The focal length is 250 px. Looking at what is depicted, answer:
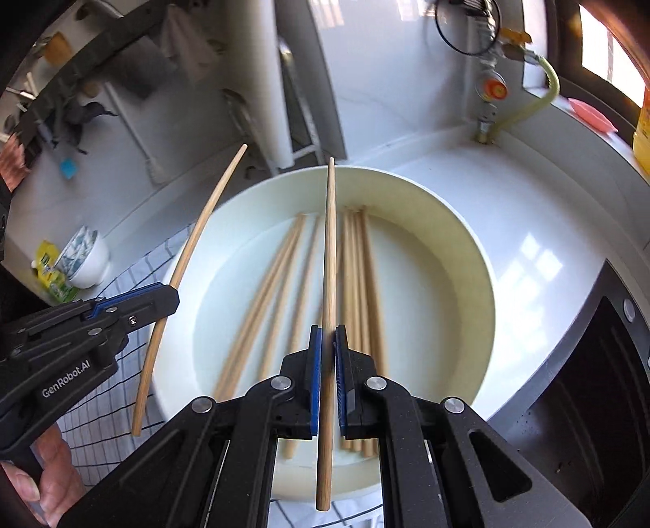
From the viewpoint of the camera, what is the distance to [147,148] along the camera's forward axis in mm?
357

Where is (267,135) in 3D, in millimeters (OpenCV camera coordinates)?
(-67, -163, 250)

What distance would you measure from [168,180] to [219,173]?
0.386 ft

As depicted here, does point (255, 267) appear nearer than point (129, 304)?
No

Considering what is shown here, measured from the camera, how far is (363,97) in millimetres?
253

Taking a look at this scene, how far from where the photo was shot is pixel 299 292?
23.8 cm

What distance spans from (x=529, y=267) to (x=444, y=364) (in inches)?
6.68

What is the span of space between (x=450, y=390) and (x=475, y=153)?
0.391 m

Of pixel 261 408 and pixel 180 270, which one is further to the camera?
pixel 180 270

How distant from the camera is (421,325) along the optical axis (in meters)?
0.197

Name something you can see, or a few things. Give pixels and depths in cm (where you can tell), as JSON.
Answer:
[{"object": "tray", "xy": [459, 252], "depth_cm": 18.8}, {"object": "yellow packet", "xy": [51, 272]}]

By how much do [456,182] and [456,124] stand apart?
0.139m

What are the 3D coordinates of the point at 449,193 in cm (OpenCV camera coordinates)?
(17.0, -11.6, 30.2)

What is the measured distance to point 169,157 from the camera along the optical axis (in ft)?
1.303

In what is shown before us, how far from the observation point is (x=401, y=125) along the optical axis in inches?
12.08

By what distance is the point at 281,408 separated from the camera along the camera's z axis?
0.229 ft

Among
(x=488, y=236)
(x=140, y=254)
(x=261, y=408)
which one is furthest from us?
(x=140, y=254)

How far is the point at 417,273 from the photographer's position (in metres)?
0.223
